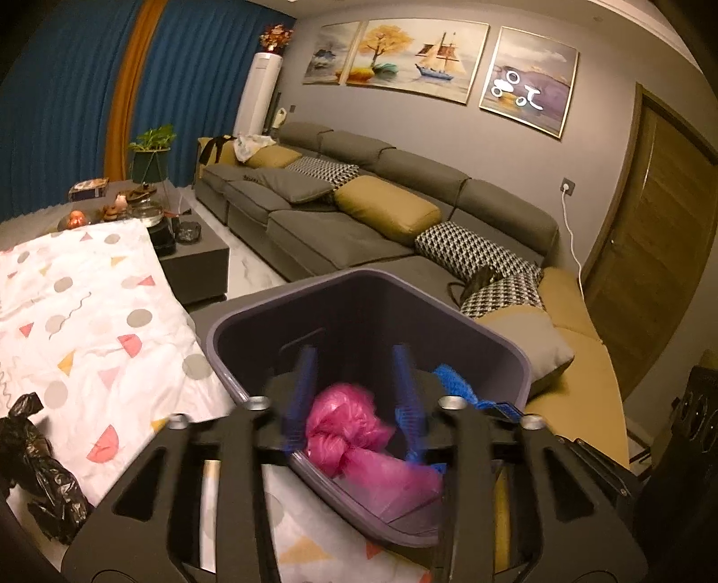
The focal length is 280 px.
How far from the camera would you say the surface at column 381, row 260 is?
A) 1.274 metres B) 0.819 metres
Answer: A
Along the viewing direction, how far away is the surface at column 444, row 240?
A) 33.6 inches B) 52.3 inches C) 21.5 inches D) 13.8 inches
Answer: B
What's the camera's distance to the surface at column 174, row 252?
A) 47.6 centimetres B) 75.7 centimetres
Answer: B
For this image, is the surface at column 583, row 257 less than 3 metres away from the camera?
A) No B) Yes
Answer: B
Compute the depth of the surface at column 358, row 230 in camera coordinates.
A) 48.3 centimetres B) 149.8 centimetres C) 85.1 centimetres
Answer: B
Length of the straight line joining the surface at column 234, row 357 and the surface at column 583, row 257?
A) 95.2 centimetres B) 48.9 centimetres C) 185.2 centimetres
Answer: C
